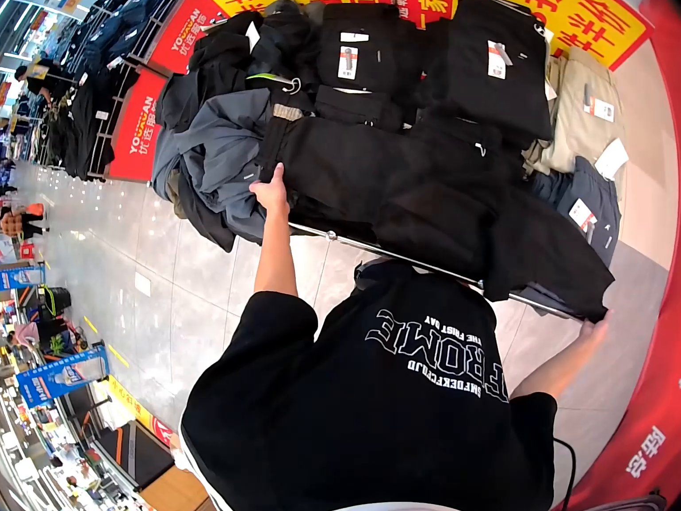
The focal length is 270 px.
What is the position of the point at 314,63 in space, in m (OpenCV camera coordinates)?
(-0.070, -0.538, 0.623)

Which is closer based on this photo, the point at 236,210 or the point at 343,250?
the point at 236,210

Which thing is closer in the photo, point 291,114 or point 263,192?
point 263,192

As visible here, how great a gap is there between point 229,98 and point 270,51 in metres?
0.167

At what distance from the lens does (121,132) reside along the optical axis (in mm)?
1035

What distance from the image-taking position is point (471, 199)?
49.4 cm

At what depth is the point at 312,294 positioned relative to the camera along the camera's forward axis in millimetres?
1540

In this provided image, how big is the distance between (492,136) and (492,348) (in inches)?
16.59

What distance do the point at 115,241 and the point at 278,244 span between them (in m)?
2.627

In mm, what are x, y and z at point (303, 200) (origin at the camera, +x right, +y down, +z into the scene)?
(-99, -150, 722)

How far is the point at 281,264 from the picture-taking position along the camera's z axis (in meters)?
0.465

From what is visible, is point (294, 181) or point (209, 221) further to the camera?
point (209, 221)

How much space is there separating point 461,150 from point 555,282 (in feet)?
1.219

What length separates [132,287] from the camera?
1913 millimetres

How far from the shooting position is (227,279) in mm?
1666

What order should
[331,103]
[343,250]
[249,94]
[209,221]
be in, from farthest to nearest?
[343,250] → [209,221] → [331,103] → [249,94]

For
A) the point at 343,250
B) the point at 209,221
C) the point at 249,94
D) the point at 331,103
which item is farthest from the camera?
the point at 343,250

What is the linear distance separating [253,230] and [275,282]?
261 millimetres

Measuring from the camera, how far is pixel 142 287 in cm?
186.6

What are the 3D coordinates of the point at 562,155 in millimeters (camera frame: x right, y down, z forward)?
(507, -228, 433)

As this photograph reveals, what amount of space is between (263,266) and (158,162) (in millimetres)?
620

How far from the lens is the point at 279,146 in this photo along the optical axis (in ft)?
1.918

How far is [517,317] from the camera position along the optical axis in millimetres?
1193
